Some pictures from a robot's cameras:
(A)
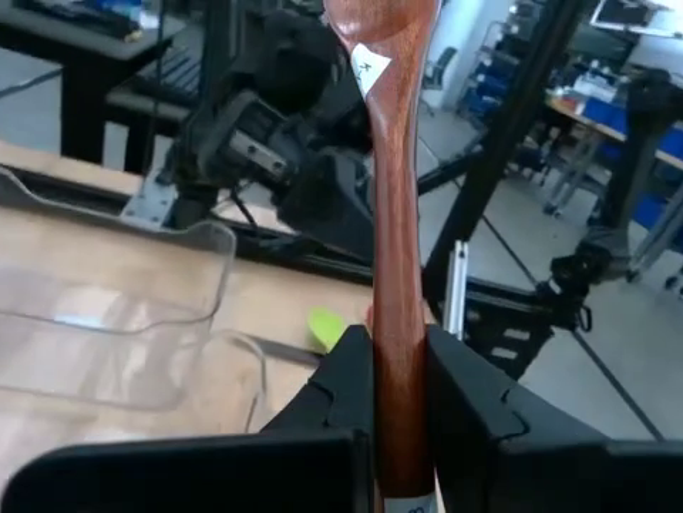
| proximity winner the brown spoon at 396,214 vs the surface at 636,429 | The brown spoon at 396,214. |
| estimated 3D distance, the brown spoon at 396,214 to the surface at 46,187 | 66.7 cm. |
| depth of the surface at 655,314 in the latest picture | 345.1 cm. |
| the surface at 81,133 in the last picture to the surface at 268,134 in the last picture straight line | 79.8 cm. |
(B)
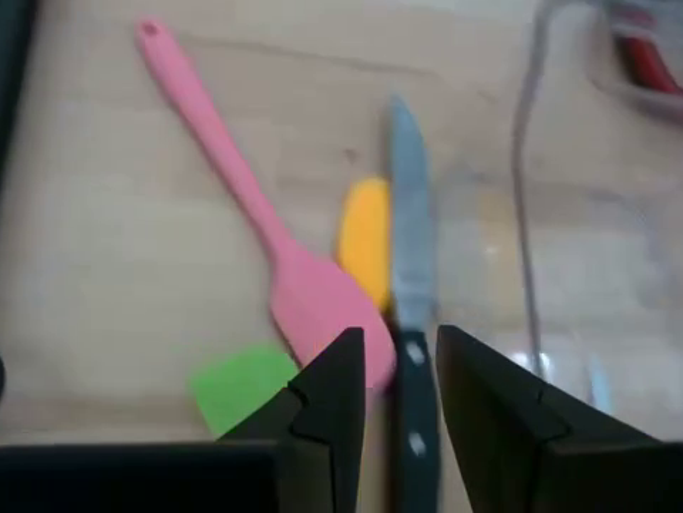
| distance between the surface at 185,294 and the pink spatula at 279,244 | 4.6 cm. |
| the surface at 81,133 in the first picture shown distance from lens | 91.7 cm. |
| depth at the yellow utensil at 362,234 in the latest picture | 22.3 cm. |
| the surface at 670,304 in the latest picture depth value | 25.3 cm. |
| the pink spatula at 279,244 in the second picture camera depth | 21.2 cm. |
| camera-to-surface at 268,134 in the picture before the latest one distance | 29.0 cm. |
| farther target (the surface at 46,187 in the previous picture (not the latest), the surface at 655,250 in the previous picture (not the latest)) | The surface at 655,250 in the previous picture (not the latest). |
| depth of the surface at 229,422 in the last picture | 17.6 cm. |
